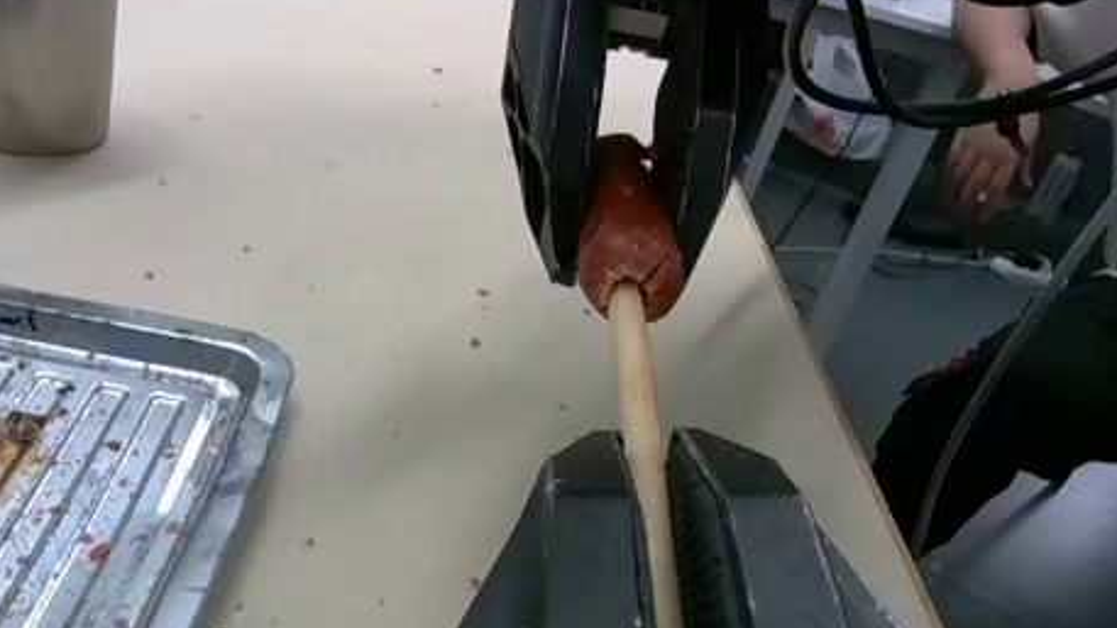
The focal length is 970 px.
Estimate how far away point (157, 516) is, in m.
0.194
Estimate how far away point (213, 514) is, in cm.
19.4
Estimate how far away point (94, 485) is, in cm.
19.9
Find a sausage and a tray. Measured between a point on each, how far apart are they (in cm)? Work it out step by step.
Sausage: at (624, 240), depth ≈ 14.4 cm
Tray: at (28, 467), depth ≈ 19.9 cm
Offset in the image plane ≈ 12.5 cm
Depth offset = 19.9 - 14.4 = 5.5 cm
Distance = sqrt(offset in the image plane^2 + depth offset^2) = sqrt(12.5^2 + 5.5^2) = 13.7 cm
